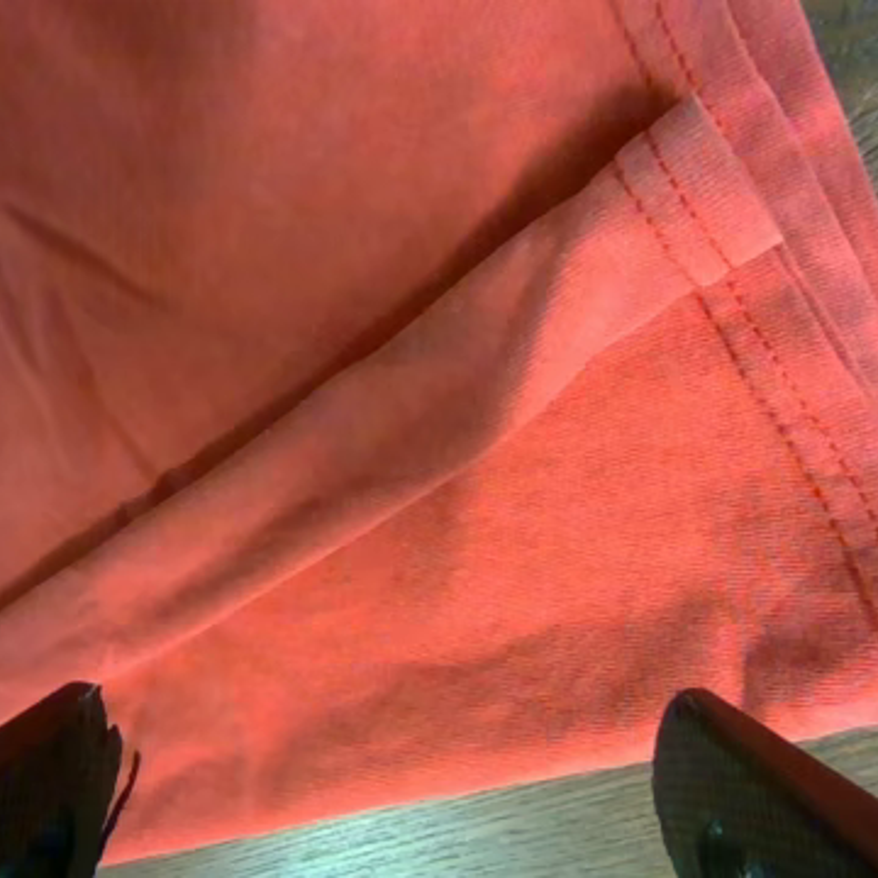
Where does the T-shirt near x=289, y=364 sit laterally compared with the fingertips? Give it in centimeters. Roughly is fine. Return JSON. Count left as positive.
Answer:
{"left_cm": 2}
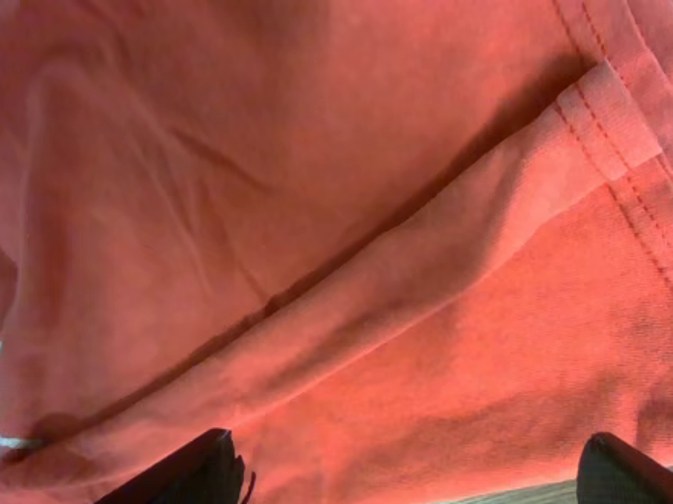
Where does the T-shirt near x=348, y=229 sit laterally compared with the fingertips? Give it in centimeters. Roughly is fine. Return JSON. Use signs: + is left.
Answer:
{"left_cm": 2}
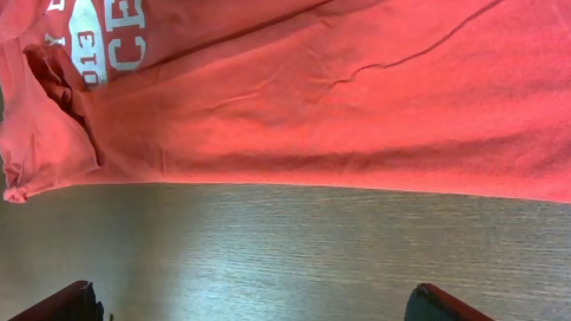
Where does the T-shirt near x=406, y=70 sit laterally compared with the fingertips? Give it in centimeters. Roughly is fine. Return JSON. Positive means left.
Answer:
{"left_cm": -9}
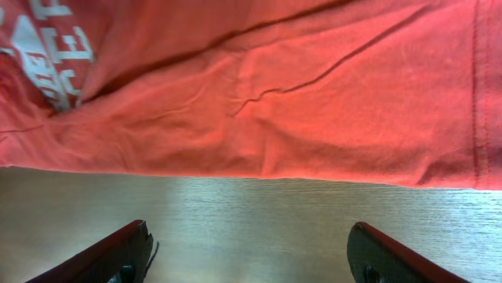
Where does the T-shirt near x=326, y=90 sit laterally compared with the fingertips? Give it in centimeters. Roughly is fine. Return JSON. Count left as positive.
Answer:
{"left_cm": -6}
